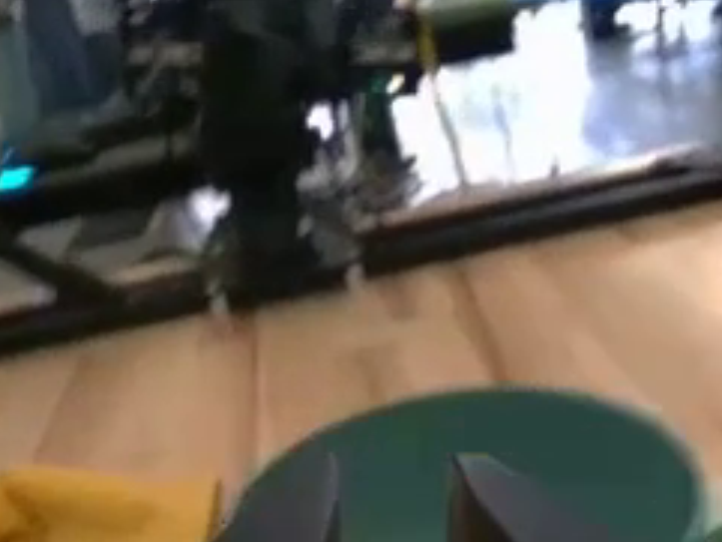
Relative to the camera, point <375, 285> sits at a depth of 73.4 cm.
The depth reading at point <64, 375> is 68.0 cm.
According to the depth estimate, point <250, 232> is 74.4 cm from the camera.
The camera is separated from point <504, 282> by 69.2 cm.
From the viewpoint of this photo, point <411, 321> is 65.7 cm away.
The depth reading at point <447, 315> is 65.8 cm.
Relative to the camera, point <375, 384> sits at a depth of 57.5 cm.
